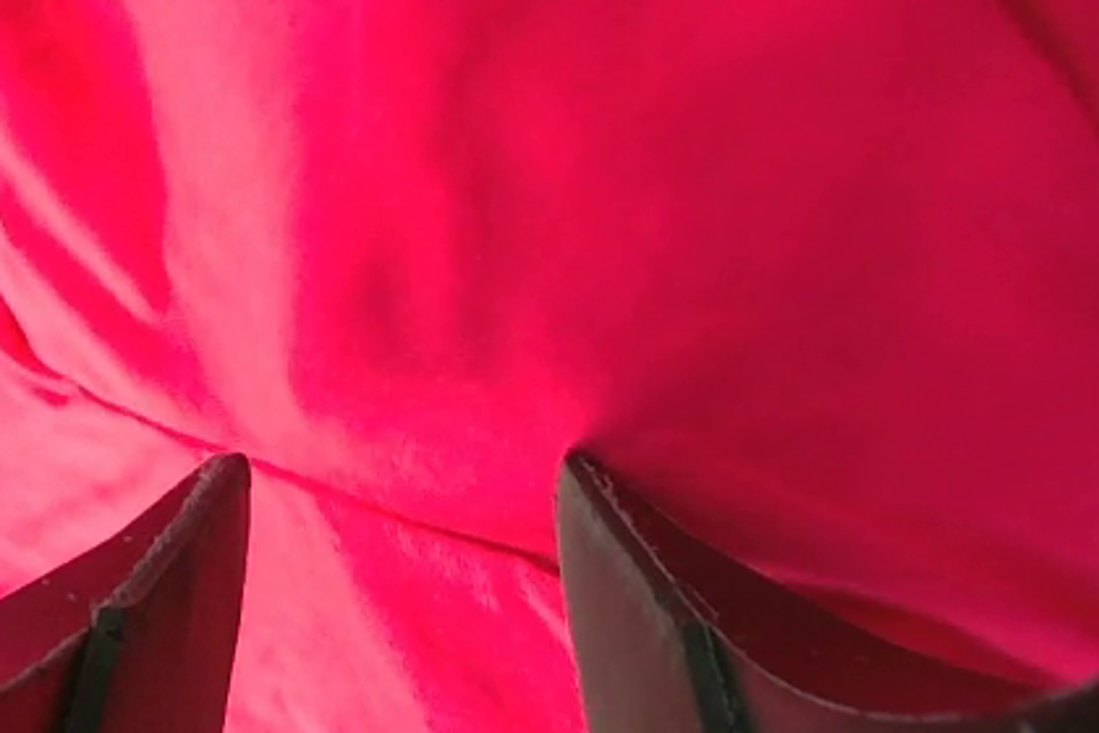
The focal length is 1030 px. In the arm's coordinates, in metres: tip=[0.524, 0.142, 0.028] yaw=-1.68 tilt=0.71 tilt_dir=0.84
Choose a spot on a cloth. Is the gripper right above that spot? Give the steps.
Cloth: pixel (406, 103)
Where the gripper would land: (438, 446)
Error right in the picture ≈ -0.005 m
Error up in the picture ≈ 0.052 m
Picture right, in the arm's axes = (cos(yaw), sin(yaw)) = (cos(-1.68), sin(-1.68)) = (-0.109, -0.994)
Picture up, in the arm's axes = (-sin(yaw), cos(yaw)) = (0.994, -0.109)
Move = error right × picture right + error up × picture up = -0.005 × (-0.109, -0.994) + 0.052 × (0.994, -0.109) = (0.052, -0.001) m
Goal = tip + move = (0.524, 0.142) + (0.052, -0.001) = (0.576, 0.141) m
Distance to move = √(0.052² + (-0.001)²) = 0.052 m
Lined up (within 0.02 m)? 0.052 ≥ 0.02, so no
